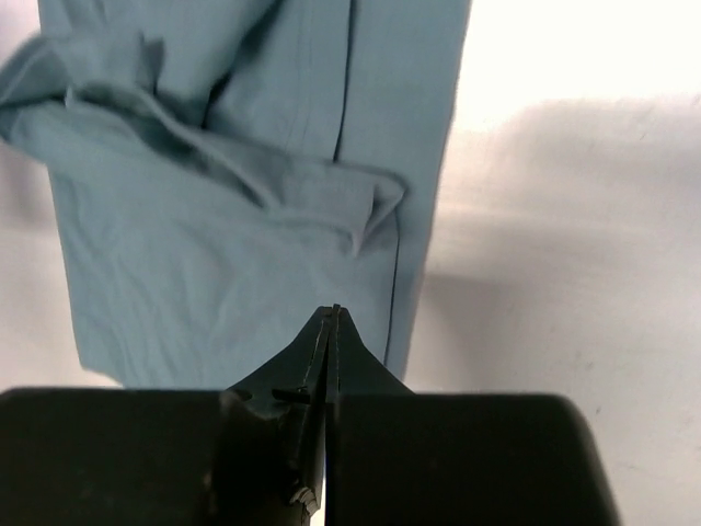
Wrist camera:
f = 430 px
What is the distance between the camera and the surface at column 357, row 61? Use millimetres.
183 millimetres
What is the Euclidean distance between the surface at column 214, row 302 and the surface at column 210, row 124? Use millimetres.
102 millimetres
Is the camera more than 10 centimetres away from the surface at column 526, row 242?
yes
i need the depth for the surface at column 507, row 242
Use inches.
7.3 inches
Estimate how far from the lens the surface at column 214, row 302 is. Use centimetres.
25.4 centimetres
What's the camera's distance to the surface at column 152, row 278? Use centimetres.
26.5 centimetres
